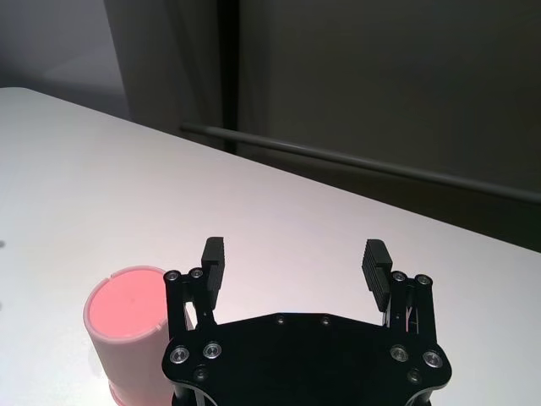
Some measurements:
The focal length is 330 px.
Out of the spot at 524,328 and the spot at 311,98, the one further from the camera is the spot at 311,98.
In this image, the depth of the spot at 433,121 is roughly 79.6 centimetres.
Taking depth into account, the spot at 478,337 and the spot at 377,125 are 65.9 centimetres apart.
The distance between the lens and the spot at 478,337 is 27.9 centimetres.
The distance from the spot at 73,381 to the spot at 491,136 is 89.4 centimetres.
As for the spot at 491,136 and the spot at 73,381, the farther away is the spot at 491,136.
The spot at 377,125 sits 84.9 centimetres from the camera.
